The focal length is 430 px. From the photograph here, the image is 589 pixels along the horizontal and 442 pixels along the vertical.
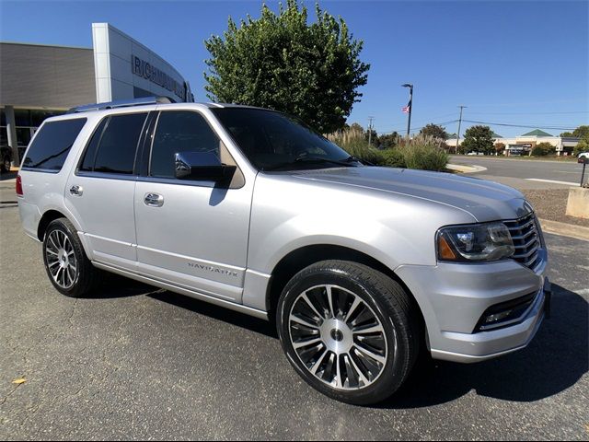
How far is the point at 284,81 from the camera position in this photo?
12.7 meters

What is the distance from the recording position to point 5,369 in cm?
295

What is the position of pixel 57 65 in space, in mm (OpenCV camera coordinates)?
(-11853, -7756, 21750)

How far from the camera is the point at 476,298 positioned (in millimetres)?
2193

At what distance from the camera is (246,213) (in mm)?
2834

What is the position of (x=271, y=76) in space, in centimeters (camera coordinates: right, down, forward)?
(-69, -424, 1280)

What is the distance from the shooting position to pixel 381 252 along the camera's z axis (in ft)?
7.69

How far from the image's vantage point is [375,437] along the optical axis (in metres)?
2.30

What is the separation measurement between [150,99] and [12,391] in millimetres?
2512

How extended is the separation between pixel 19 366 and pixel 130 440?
128cm

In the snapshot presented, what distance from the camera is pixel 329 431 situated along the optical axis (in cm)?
234

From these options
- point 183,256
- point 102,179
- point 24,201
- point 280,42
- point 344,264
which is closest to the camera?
point 344,264

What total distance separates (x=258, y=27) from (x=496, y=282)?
1233 centimetres

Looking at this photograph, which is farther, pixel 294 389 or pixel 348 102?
pixel 348 102

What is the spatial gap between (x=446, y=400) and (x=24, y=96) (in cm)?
2510

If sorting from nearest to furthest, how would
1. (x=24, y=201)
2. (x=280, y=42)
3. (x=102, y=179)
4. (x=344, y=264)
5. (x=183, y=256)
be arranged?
(x=344, y=264) < (x=183, y=256) < (x=102, y=179) < (x=24, y=201) < (x=280, y=42)

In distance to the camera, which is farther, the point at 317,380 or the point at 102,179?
the point at 102,179

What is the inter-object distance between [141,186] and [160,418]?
5.81 ft

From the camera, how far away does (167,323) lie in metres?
3.69

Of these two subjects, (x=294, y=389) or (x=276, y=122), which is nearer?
(x=294, y=389)

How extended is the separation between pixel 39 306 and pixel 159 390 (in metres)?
2.10

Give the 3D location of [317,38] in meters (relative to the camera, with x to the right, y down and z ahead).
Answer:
(0.69, -5.36, 12.77)

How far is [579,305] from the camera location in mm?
4207
